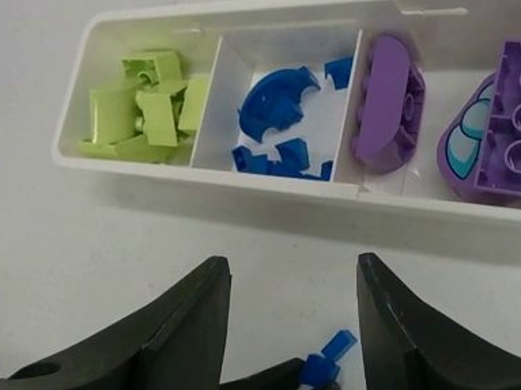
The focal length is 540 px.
If I pad the canvas so the white tray at <455, 29> ends up centred, which side needs no padding, left or right?

left

To hide the part of the white tray at <455, 29>, which half of the photo should you cover, the left or right?

right

